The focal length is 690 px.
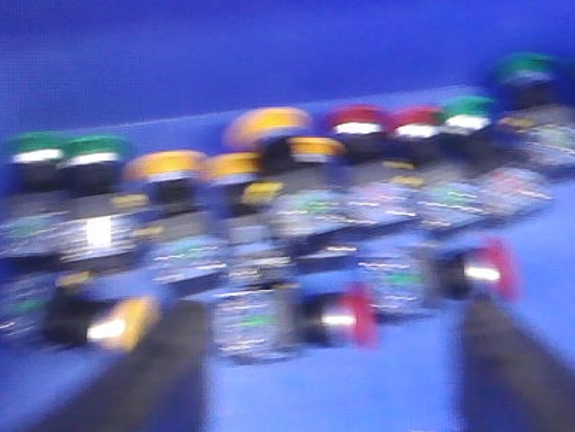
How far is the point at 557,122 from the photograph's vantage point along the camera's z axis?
410 millimetres

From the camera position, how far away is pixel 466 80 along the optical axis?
44.8 cm

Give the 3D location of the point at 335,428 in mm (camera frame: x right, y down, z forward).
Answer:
(25, 110, 369)

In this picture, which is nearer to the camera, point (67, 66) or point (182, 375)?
point (182, 375)

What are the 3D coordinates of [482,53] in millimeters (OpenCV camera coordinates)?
(121, -101, 425)

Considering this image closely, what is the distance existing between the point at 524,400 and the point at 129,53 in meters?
0.347

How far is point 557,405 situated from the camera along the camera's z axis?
0.078 m

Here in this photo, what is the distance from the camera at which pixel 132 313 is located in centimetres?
36.6

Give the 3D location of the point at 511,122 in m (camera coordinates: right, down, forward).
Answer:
(0.137, -0.057, 0.418)

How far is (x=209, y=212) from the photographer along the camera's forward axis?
15.99 inches

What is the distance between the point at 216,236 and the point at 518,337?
11.91 inches

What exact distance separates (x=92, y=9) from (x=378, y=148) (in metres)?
0.174

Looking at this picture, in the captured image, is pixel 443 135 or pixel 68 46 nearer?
pixel 68 46

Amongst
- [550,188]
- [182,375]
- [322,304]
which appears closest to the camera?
[182,375]

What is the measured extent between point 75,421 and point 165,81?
0.354 meters

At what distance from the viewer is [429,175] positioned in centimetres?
40.0

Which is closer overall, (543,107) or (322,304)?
(322,304)

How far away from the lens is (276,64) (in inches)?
16.20

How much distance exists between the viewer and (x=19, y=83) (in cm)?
39.7

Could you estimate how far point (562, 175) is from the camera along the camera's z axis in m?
0.413

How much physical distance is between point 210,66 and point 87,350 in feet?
0.562

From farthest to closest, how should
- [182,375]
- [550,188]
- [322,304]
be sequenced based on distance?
[550,188] → [322,304] → [182,375]

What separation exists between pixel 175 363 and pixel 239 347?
27.8cm
